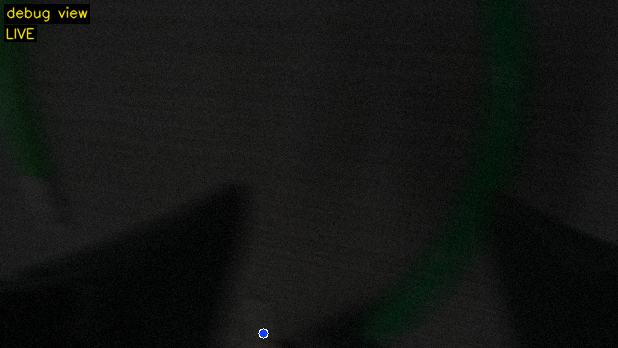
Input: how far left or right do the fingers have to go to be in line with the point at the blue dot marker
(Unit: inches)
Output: Left by 2.0 in
